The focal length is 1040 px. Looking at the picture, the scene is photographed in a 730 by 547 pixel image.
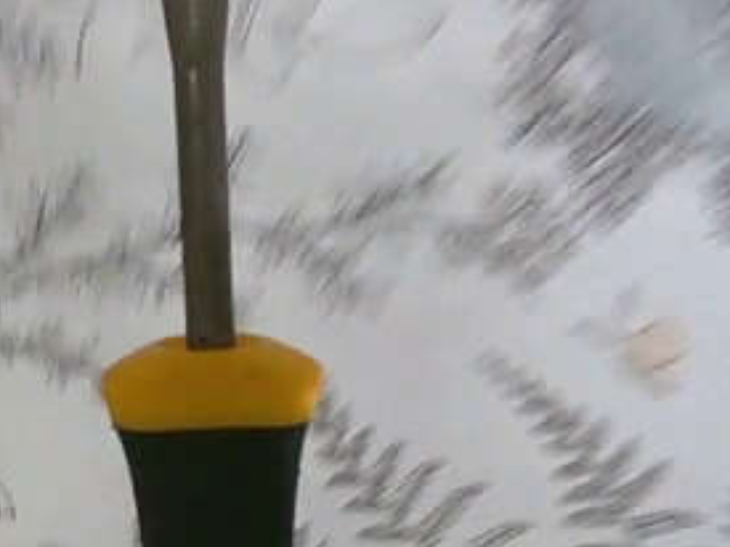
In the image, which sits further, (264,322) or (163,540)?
(264,322)

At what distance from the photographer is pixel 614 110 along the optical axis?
176mm

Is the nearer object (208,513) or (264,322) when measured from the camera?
(208,513)

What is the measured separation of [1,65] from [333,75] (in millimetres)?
54

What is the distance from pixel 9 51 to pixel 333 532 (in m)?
0.095

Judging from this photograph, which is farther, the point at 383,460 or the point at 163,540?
the point at 383,460

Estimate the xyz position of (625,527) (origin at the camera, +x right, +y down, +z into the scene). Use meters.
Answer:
(0.042, 0.042, 0.176)

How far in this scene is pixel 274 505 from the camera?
0.080 metres

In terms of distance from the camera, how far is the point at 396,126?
17.2cm

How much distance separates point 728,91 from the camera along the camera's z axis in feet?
0.583

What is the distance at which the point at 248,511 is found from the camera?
7.9cm

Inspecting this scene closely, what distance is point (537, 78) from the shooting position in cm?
17.5

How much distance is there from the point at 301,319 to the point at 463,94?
1.77 inches

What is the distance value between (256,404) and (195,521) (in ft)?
0.034

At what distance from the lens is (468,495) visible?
17.3 centimetres

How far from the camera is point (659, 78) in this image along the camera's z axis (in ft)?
0.580

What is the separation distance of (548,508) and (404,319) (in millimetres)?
39

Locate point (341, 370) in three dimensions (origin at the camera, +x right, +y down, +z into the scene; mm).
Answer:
(-4, 16, 171)

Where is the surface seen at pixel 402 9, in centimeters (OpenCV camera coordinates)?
(0.5, -4.2, 17.2)

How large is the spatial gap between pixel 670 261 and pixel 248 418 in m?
0.114

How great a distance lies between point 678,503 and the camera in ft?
0.579
